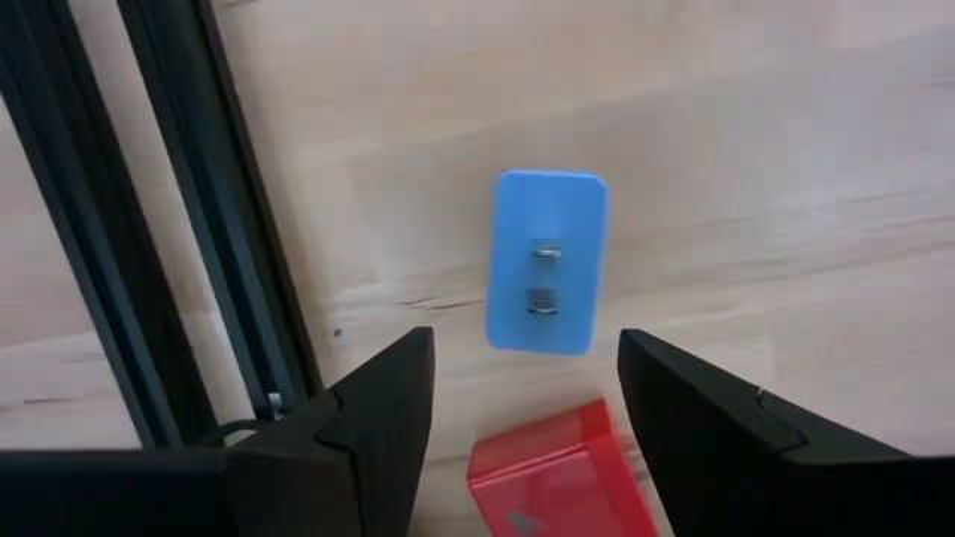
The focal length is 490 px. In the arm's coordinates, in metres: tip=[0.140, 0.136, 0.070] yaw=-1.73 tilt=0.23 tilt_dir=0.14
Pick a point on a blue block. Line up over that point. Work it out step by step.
Blue block: pixel (548, 245)
Spot straight below the gripper: (524, 333)
Error right in the picture ≈ 0.006 m
Error up in the picture ≈ 0.024 m
Picture right, in the arm's axes = (cos(yaw), sin(yaw)) = (cos(-1.73), sin(-1.73)) = (-0.159, -0.987)
Picture up, in the arm's axes = (-sin(yaw), cos(yaw)) = (0.987, -0.159)
Move = error right × picture right + error up × picture up = 0.006 × (-0.159, -0.987) + 0.024 × (0.987, -0.159) = (0.023, -0.010) m
Goal = tip + move = (0.140, 0.136) + (0.023, -0.010) = (0.163, 0.126) m
Length of the move = √(0.023² + (-0.010)²) = 0.025 m
Already lined up (within 0.02 m)? 0.025 ≥ 0.02, so no
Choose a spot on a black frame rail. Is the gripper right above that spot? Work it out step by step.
Black frame rail: pixel (48, 84)
Spot straight below the gripper: (524, 333)
Error right in the picture ≈ -0.172 m
Error up in the picture ≈ 0.081 m
Picture right, in the arm's axes = (cos(yaw), sin(yaw)) = (cos(-1.73), sin(-1.73)) = (-0.159, -0.987)
Picture up, in the arm's axes = (-sin(yaw), cos(yaw)) = (0.987, -0.159)
Move = error right × picture right + error up × picture up = -0.172 × (-0.159, -0.987) + 0.081 × (0.987, -0.159) = (0.107, 0.157) m
Goal = tip + move = (0.140, 0.136) + (0.107, 0.157) = (0.247, 0.293) m
Length of the move = √(0.107² + 0.157²) = 0.190 m
Lined up (within 0.02 m)? 0.190 ≥ 0.02, so no
